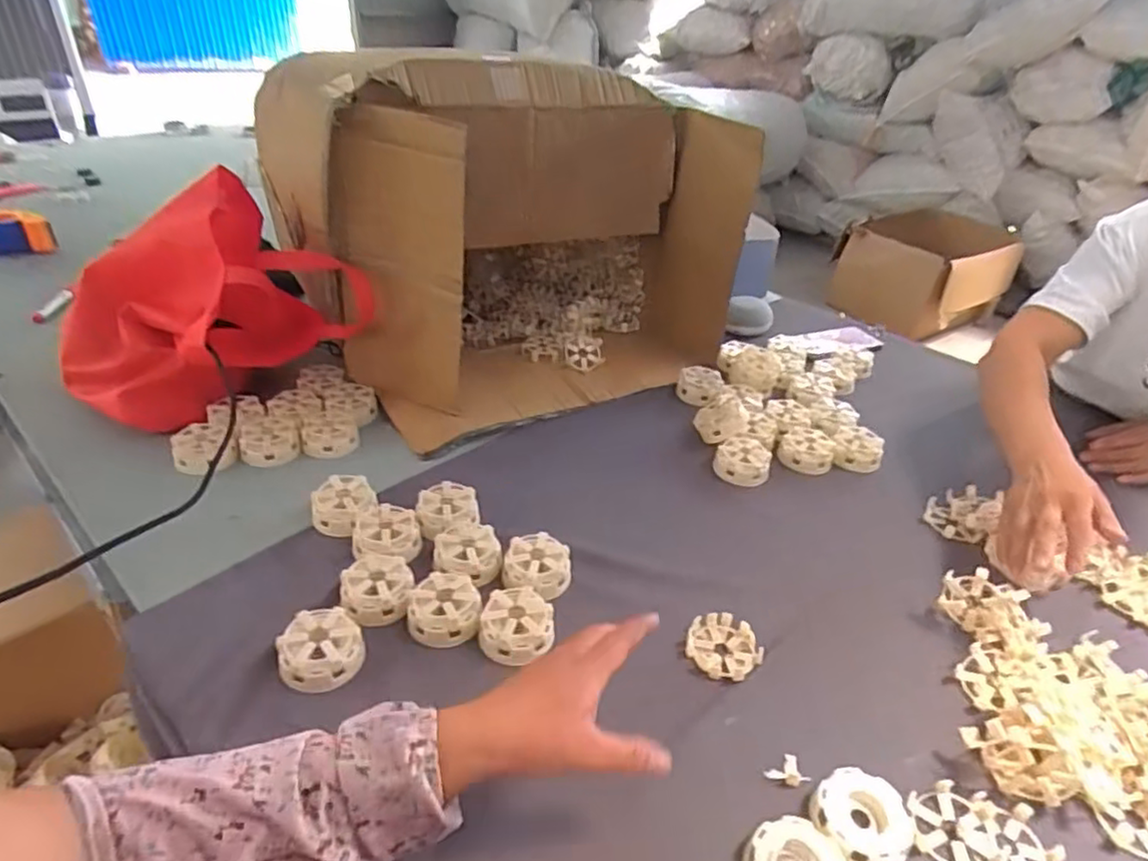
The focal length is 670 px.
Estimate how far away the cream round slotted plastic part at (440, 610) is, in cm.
61.5
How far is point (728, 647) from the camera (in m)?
0.601
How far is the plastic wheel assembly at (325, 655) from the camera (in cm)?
57.5
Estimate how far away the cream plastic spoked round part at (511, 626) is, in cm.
60.5
